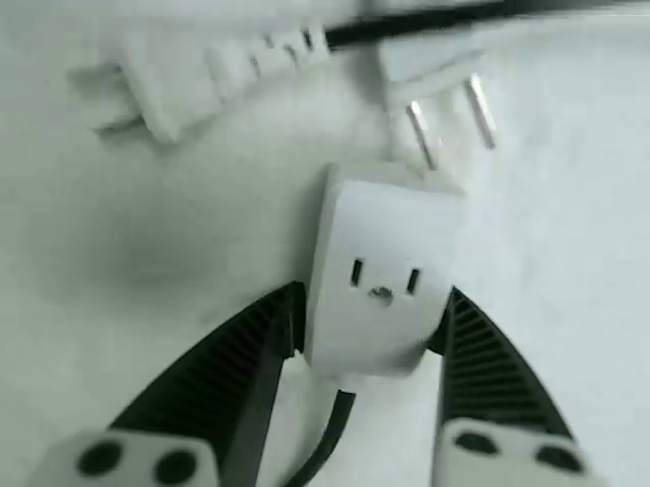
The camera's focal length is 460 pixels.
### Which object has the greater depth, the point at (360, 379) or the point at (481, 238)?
the point at (360, 379)

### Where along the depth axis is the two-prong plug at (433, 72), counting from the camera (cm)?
about 9.6 cm

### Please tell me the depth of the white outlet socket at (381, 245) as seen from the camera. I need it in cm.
about 10.3 cm

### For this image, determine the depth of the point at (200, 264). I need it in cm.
about 12.2 cm

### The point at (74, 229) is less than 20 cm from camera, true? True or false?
true

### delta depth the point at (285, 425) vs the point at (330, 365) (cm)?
about 3.1 cm

